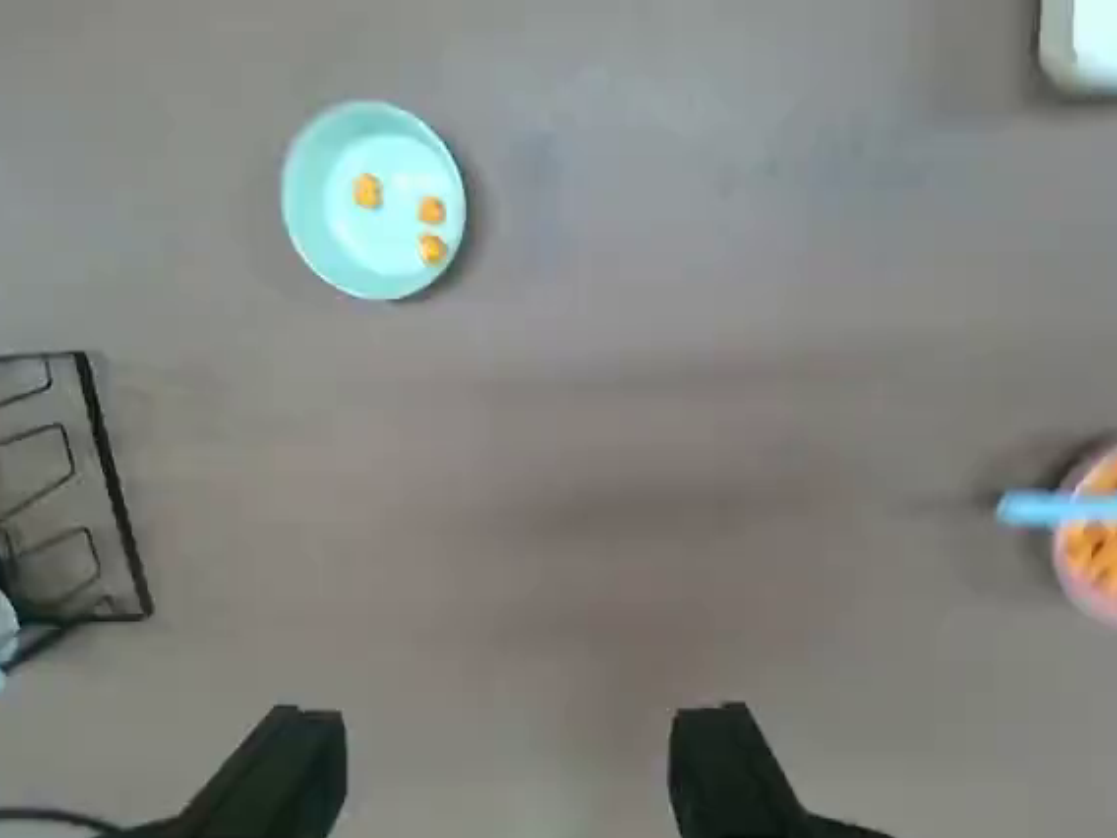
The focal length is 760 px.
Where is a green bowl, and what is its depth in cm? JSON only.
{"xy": [362, 250], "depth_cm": 53.6}
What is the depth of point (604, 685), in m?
0.63
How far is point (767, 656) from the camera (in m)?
0.61
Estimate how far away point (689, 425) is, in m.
0.56
